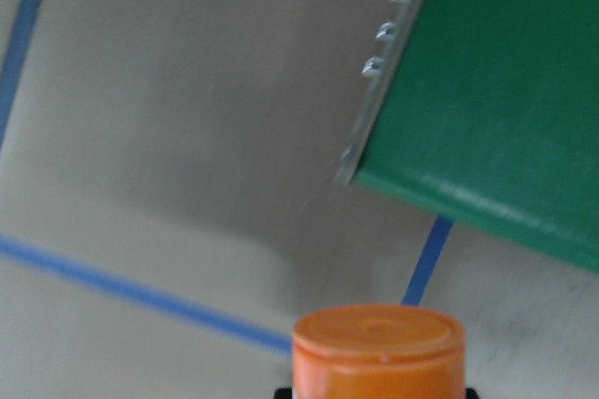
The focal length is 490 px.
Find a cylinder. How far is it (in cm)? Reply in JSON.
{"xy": [379, 383], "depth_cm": 12.2}
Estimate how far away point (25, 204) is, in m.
0.259
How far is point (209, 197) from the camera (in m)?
0.263
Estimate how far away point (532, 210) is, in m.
0.199
